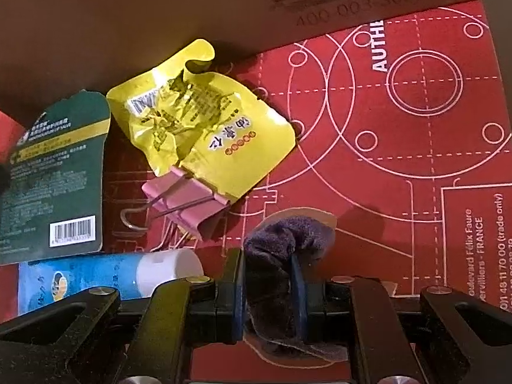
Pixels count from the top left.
> Which horizontal direction does the pink binder clip take toward the green card packet in this image, right or left?
left
> Is the green card packet sitting left or right of the yellow pouch in the photo?
left
> If someone slid the pink binder clip over to the yellow pouch, would it travel up or down in the frame?
up
> Up or down: where is the green card packet in the image relative to the yellow pouch?
down
> In terms of width, is the yellow pouch smaller than 4.7in? True or false?
true
